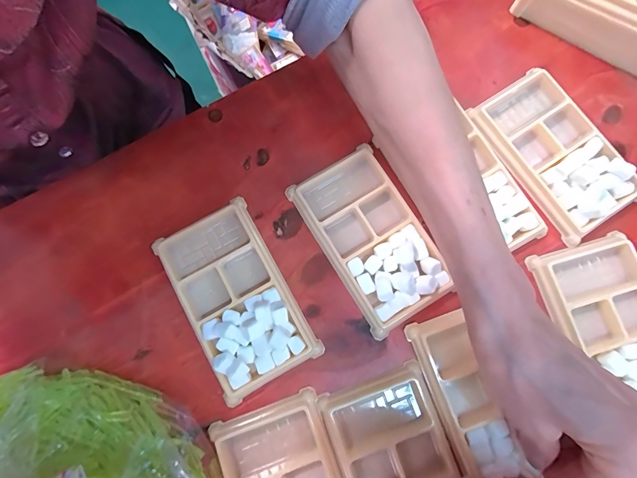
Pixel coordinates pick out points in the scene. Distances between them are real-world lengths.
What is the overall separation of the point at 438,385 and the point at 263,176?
207 millimetres

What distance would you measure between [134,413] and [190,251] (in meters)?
0.120

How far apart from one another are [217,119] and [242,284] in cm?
14.3

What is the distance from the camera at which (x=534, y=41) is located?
0.963ft

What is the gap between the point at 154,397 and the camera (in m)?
0.237

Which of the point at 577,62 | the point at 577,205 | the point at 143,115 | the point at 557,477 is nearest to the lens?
the point at 557,477

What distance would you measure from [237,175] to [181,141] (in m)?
0.058

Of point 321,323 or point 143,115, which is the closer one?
point 321,323

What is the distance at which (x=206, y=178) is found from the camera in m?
0.274

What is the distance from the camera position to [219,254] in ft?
0.850

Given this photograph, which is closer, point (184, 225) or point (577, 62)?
point (184, 225)

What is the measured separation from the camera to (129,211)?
0.265 metres

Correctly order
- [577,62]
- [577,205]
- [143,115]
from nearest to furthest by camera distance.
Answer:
1. [577,205]
2. [577,62]
3. [143,115]

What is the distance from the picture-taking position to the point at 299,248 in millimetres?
259

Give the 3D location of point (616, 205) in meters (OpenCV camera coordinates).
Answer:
(0.233, -0.026, 0.254)

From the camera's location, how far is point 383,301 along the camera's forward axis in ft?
0.788

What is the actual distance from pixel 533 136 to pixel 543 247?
0.094 metres

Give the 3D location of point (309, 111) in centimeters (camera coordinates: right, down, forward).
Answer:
(-0.8, -11.2, 28.7)

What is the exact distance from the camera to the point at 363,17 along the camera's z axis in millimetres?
185

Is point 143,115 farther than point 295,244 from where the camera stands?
Yes

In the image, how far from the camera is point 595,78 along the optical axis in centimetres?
28.9

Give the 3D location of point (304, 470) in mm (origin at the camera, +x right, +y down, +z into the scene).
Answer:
(-10, 163, 229)

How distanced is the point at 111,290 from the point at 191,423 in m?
0.119
